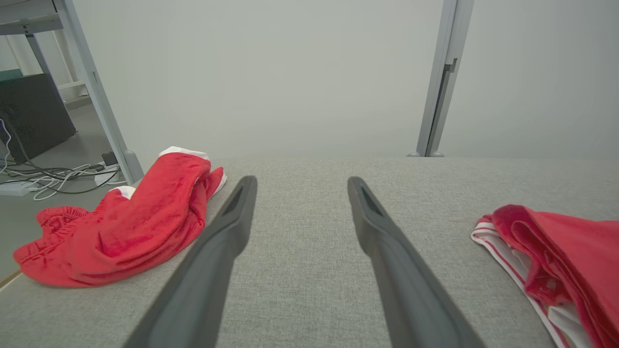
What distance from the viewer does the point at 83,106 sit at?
2.345 metres

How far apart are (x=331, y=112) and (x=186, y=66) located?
1.434ft

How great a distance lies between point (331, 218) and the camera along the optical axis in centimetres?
28.3

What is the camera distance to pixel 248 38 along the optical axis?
62.1cm

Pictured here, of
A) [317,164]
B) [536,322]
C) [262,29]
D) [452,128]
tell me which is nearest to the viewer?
[536,322]

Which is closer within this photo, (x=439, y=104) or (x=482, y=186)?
(x=482, y=186)

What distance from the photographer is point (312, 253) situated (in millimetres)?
240

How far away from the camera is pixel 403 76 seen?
24.78 inches

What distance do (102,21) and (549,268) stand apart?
1010 mm

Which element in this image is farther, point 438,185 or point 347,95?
point 347,95

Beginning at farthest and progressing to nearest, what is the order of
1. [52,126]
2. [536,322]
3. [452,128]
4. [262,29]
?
[52,126] > [452,128] > [262,29] > [536,322]

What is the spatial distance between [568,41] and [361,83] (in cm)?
51.6

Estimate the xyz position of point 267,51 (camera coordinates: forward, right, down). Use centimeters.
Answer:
(63.2, -11.4, -31.0)

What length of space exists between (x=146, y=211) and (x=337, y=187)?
235 millimetres

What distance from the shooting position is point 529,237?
0.644 ft

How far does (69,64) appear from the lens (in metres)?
2.277

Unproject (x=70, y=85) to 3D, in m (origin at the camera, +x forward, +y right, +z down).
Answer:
(2.307, -2.466, -0.837)

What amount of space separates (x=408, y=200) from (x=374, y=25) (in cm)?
48.1

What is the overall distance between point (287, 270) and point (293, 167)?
21.2cm

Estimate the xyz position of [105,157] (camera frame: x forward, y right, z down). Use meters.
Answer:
(1.182, -1.051, -0.046)

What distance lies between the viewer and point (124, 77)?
70.4 centimetres

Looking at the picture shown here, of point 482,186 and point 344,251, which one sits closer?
point 344,251

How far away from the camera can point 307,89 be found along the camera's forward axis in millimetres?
672
